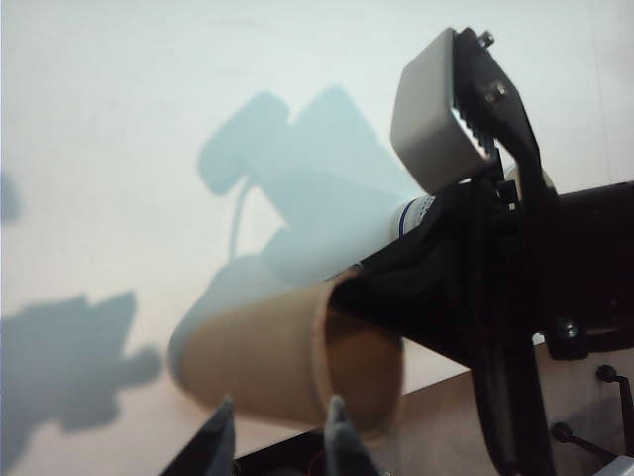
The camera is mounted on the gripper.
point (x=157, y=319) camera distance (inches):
10
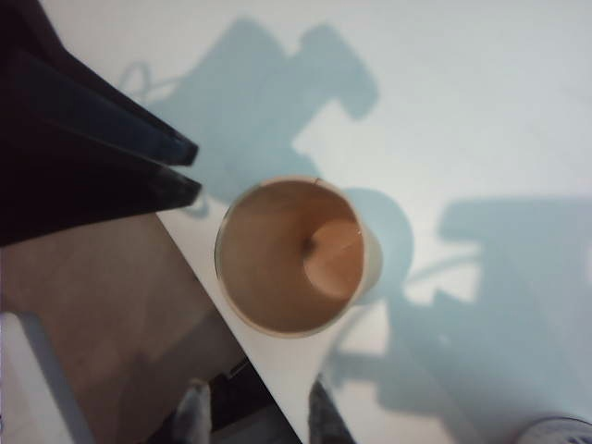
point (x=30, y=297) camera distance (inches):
53
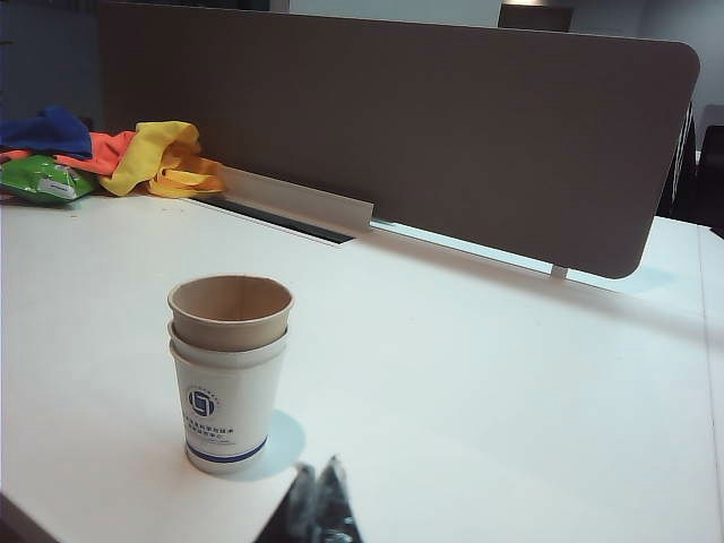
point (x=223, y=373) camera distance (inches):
12
